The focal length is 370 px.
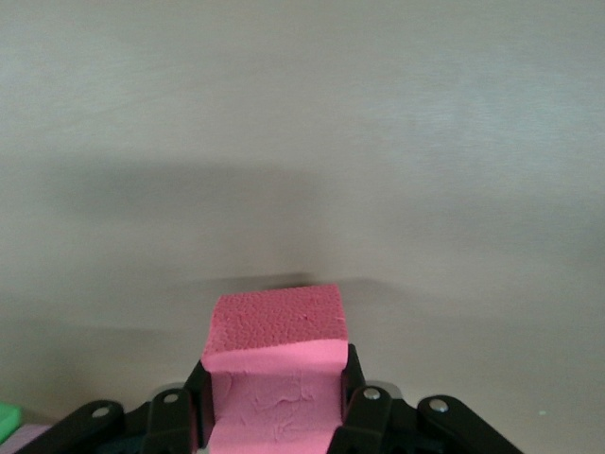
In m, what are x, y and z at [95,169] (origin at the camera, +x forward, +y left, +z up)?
(0.206, 0.119, 0.033)

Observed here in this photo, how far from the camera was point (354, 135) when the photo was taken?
197mm

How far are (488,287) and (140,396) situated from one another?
22.5cm

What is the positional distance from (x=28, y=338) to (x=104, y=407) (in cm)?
16.3

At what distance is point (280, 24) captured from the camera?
187 millimetres

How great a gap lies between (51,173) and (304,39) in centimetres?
16.0

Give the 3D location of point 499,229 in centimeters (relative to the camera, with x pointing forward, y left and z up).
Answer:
(20.4, -10.9, 0.0)

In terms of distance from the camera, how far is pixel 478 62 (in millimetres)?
187

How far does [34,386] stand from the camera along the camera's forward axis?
231 mm

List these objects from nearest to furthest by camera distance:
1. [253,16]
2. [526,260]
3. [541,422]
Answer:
[253,16]
[526,260]
[541,422]

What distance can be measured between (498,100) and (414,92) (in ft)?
0.146

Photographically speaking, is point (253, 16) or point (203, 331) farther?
point (203, 331)

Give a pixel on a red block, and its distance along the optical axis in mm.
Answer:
(274, 378), 133 mm

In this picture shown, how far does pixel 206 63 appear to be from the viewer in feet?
0.632

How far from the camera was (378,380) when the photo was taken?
0.741 ft

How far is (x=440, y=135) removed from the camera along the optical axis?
0.195m

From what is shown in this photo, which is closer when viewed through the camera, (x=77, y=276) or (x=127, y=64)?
(x=127, y=64)

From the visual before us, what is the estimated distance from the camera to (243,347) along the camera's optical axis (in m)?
0.132
